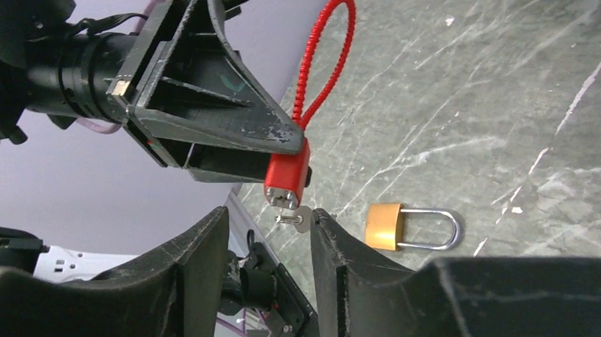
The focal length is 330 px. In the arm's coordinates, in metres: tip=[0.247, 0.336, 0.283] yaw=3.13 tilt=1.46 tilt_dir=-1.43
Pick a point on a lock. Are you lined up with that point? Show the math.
Lock: at (386, 214)
Spot straight below the gripper: (525, 285)
Error right in the picture ≈ -0.116 m
Error up in the picture ≈ 0.100 m
Picture right, in the arm's axes = (cos(yaw), sin(yaw)) = (cos(3.13), sin(3.13)) = (-1.000, 0.012)
Picture up, in the arm's axes = (-sin(yaw), cos(yaw)) = (-0.012, -1.000)
Move = error right * picture right + error up * picture up = -0.116 * (-1.000, 0.012) + 0.100 * (-0.012, -1.000) = (0.115, -0.101) m
Goal = tip + move = (0.247, 0.336) + (0.115, -0.101) = (0.362, 0.235) m
Distance to move = sqrt(0.115^2 + (-0.101)^2) = 0.153 m
Lined up (within 0.02 m)? 0.153 >= 0.02, so no
